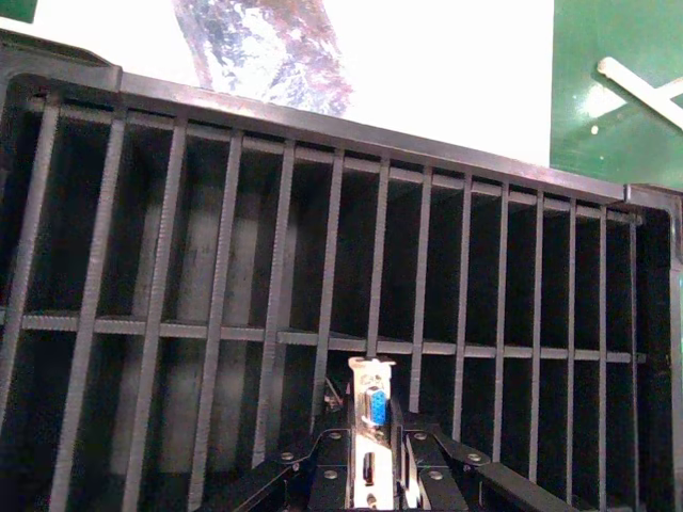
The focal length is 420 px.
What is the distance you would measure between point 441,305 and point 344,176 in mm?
142

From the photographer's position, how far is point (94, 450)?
30.7cm

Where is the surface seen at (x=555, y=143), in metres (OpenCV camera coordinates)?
(0.744, -0.405, 1.461)

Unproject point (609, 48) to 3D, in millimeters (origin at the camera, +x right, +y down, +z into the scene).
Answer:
(1023, -808, 1589)

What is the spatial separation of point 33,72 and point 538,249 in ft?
1.305

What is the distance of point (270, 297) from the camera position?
0.302 m

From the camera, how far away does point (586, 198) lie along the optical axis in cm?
39.3

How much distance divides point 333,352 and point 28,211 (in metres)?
0.230

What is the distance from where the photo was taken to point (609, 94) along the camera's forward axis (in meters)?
1.561

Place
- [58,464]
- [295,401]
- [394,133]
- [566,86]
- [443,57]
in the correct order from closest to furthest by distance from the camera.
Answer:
[58,464] → [394,133] → [295,401] → [443,57] → [566,86]

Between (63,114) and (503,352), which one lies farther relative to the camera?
(503,352)

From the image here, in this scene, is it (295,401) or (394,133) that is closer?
(394,133)

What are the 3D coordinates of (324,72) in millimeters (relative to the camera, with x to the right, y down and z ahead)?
(-21, -204, 455)

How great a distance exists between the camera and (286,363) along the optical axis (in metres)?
0.413

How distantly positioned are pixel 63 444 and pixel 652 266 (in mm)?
512

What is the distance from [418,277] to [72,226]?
0.901 feet

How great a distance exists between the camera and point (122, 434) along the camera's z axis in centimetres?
36.6

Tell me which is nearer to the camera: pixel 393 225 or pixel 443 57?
pixel 393 225

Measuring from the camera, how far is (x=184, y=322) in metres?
0.307

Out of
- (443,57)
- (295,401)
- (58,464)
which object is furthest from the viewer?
(443,57)

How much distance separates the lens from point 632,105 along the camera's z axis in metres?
1.591

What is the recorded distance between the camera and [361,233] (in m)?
0.363

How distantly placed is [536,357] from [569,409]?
58mm
